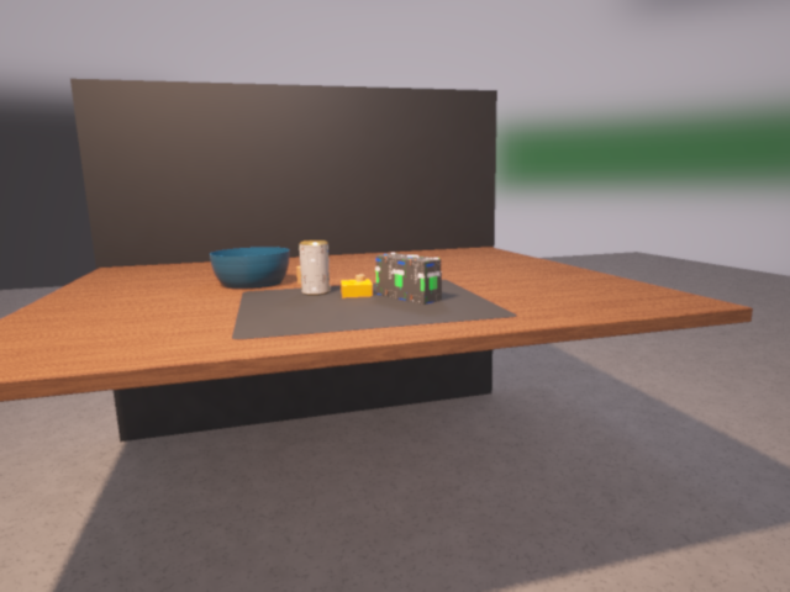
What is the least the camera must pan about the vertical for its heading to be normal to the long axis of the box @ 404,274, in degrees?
49
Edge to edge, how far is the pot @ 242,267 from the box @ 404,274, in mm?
275
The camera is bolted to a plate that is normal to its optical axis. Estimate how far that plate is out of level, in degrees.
78
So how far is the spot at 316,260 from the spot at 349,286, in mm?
99
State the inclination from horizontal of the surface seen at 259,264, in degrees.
84
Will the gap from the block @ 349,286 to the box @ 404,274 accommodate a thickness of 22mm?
no
